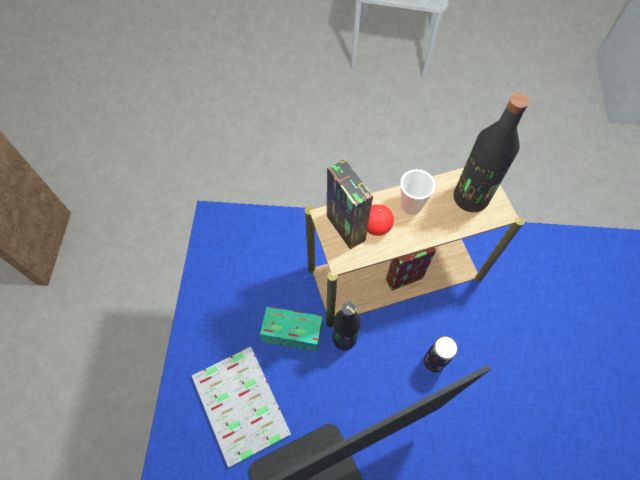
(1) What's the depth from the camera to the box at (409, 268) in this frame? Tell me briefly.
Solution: Depth: 4.1 feet.
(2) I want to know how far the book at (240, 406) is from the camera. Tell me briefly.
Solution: The camera is 4.0 feet from the book at (240, 406).
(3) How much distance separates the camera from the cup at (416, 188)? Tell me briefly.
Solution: The camera is 3.6 feet from the cup at (416, 188).
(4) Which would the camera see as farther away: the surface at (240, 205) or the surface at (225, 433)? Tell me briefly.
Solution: That's the surface at (240, 205).
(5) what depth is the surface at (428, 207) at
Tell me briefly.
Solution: Its depth is about 3.6 feet.
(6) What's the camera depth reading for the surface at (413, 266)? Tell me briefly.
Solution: I'd say 4.1 feet.
